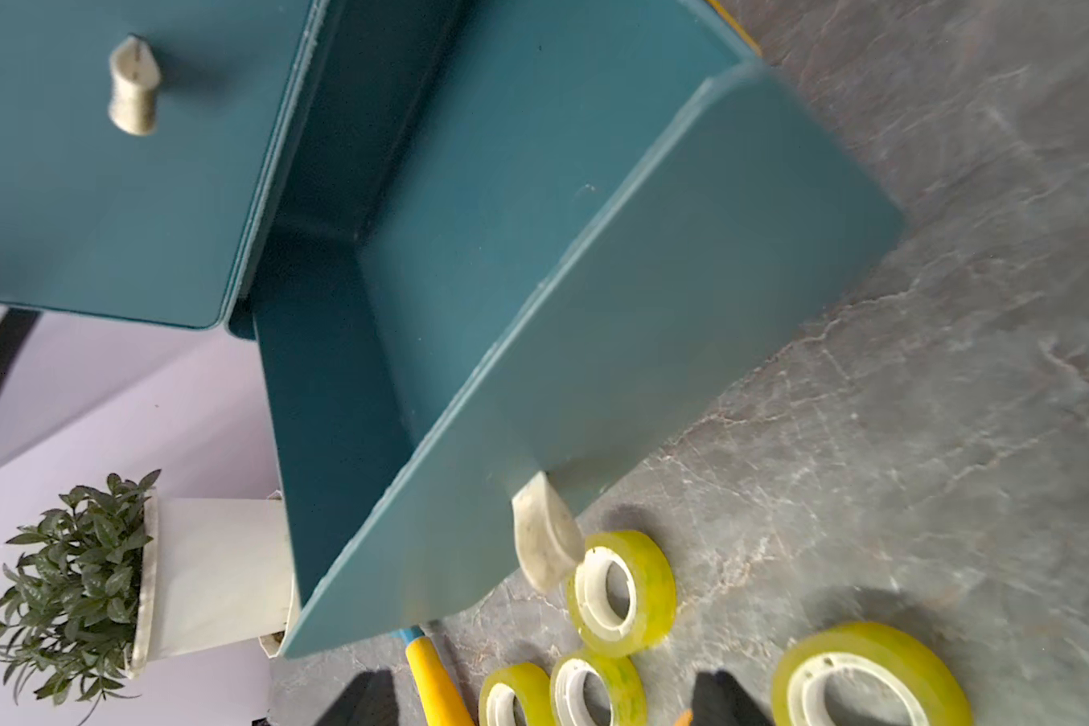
How much jaw opening does the yellow-green tape roll at column 616, row 635 require (millimetres)? Answer in a sentence.
The true width of the yellow-green tape roll at column 616, row 635 is 49 mm.
Distance of the yellow-green tape roll at column 616, row 635 from the lens (millimetres)? Answer in a sentence.
Looking through the camera, the yellow-green tape roll at column 616, row 635 is about 223 mm away.
